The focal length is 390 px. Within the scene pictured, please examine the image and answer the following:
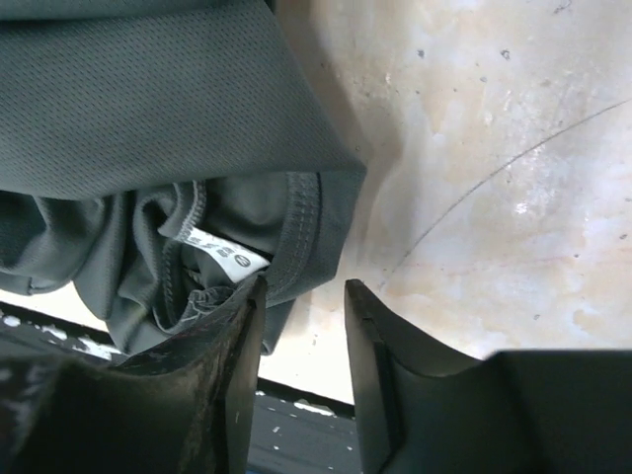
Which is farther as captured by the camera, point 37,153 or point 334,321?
point 334,321

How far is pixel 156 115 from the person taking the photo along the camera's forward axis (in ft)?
0.327

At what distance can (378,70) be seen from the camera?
0.129 metres

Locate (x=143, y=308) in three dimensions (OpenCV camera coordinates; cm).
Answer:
(-7.0, 2.8, 15.6)

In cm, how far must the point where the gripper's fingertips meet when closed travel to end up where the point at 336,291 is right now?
2.1

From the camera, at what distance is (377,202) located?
14.6 centimetres

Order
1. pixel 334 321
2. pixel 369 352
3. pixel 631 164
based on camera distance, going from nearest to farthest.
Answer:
pixel 369 352 → pixel 631 164 → pixel 334 321

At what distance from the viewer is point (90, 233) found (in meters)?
0.136

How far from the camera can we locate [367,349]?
9.2 centimetres

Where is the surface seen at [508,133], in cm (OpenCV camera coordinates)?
(6.3, -3.5, 12.6)

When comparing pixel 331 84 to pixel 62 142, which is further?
pixel 331 84

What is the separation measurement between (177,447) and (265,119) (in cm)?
8.1

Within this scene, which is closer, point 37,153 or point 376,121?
point 37,153

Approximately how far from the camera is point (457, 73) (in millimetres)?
124

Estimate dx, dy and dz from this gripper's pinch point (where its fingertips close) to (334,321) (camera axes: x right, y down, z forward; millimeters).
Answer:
(12, 16, 22)

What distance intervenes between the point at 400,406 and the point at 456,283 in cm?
9.7

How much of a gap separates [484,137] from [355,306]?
7.1 cm

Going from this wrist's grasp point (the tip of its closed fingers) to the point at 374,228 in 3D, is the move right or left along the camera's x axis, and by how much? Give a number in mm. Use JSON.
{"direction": "right", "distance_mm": 26}

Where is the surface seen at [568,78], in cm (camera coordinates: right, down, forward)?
(7.7, -4.9, 11.6)

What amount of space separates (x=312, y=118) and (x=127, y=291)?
100 mm

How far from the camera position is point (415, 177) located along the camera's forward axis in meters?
0.139

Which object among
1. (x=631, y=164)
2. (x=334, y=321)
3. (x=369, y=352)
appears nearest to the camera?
(x=369, y=352)

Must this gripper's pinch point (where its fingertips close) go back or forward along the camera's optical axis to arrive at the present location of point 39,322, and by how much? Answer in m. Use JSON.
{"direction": "forward", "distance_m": 0.078}

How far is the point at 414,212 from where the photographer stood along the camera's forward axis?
144mm

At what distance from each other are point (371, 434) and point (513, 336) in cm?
9.1

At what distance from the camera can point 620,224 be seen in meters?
0.127

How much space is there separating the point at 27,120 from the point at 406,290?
13.5 cm
